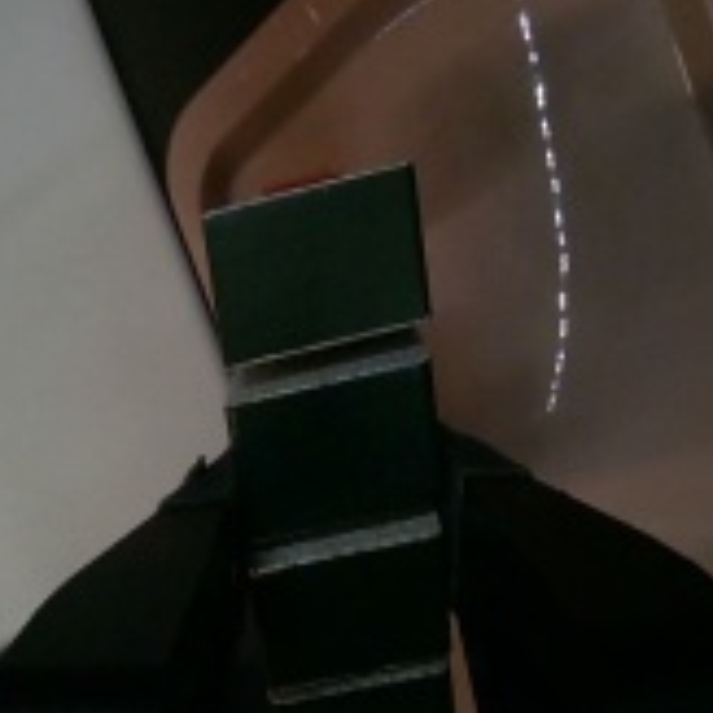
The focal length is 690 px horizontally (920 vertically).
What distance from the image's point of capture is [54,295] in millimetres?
225

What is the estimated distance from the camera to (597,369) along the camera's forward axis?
20.9 centimetres

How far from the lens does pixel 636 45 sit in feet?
0.65

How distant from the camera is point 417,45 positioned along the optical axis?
0.21 meters

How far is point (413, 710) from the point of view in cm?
12.5

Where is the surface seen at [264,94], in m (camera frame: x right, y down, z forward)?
(-0.028, -0.059, 0.207)

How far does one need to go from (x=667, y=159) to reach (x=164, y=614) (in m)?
0.18

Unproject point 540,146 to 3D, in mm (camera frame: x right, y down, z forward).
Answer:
(53, -46, 205)

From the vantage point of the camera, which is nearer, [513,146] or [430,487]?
[430,487]

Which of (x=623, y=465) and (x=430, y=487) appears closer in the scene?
(x=430, y=487)

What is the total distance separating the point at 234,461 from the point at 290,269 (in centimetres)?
2.7

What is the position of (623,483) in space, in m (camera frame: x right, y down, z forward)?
(0.080, 0.029, 0.211)

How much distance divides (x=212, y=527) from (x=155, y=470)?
0.14 meters

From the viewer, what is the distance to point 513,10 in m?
0.20

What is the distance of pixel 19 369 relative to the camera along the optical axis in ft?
0.75

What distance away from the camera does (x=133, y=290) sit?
22.2 centimetres

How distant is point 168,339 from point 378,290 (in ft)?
0.42

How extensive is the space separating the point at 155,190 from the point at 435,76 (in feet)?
0.30

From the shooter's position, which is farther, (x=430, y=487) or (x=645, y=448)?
(x=645, y=448)

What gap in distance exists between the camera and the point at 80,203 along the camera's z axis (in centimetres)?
22.1

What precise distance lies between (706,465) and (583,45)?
99 millimetres
